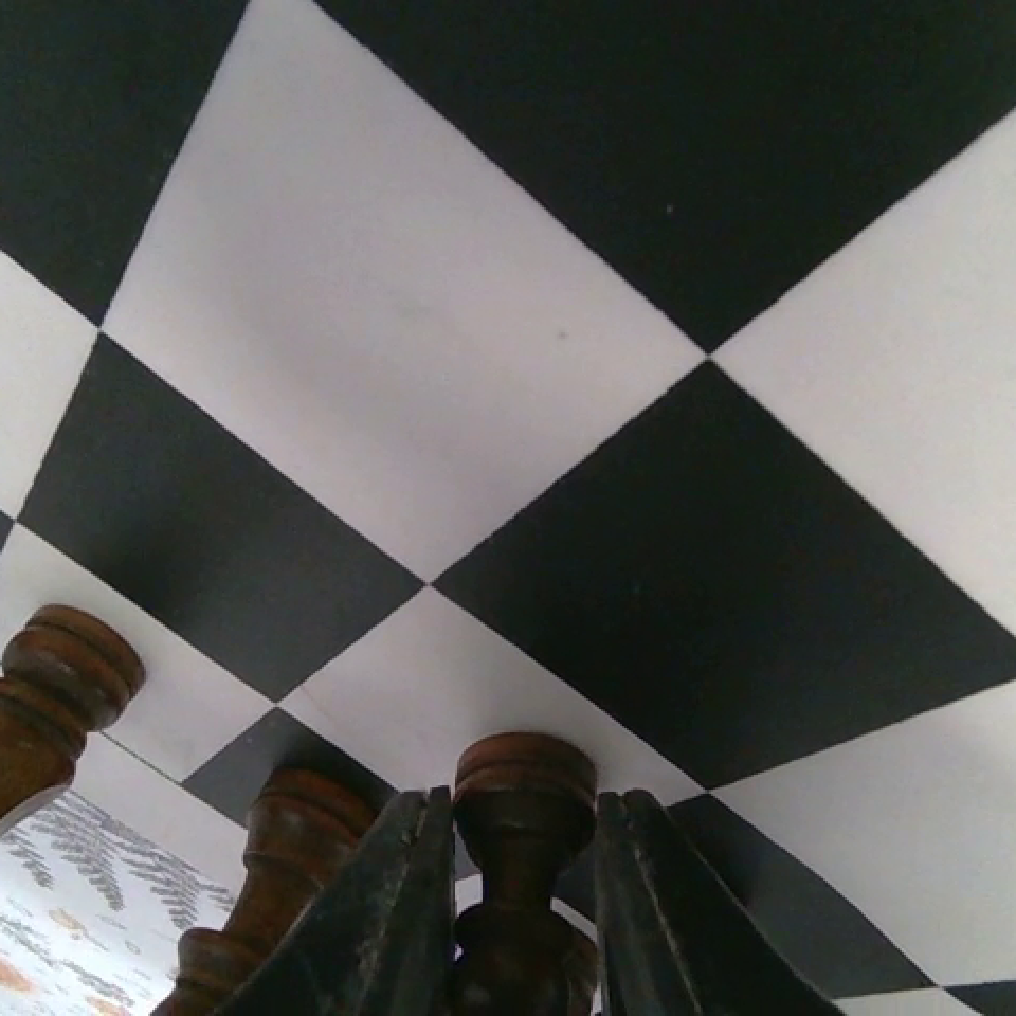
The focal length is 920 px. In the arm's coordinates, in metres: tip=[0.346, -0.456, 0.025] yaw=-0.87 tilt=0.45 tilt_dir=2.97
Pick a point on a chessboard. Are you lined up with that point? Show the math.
Chessboard: at (716, 390)
Where the gripper would land: (522, 837)
Offset right in the image ≈ 0.013 m
Offset up in the image ≈ 0.052 m
Image right, in the arm's axes = (cos(yaw), sin(yaw)) = (cos(-0.87), sin(-0.87)) = (0.645, -0.764)
Image up, in the arm's axes = (-sin(yaw), cos(yaw)) = (0.764, 0.645)
Move = offset right × image right + offset up × image up = 0.013 × (0.645, -0.764) + 0.052 × (0.764, 0.645) = (0.048, 0.024) m
Target = tip + move = (0.346, -0.456) + (0.048, 0.024) = (0.394, -0.432) m
Length of the move = √(0.048² + 0.024²) = 0.054 m
Lined up (within 0.02 m)? 0.054 ≥ 0.02, so no
